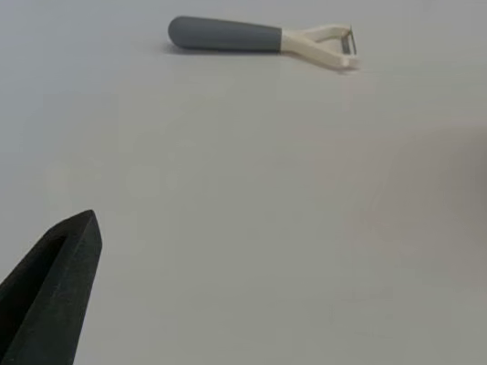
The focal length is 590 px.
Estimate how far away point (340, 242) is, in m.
0.292
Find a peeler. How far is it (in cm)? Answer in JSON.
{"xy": [201, 34], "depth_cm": 43.9}
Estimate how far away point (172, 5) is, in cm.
52.4
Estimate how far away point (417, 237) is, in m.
0.296
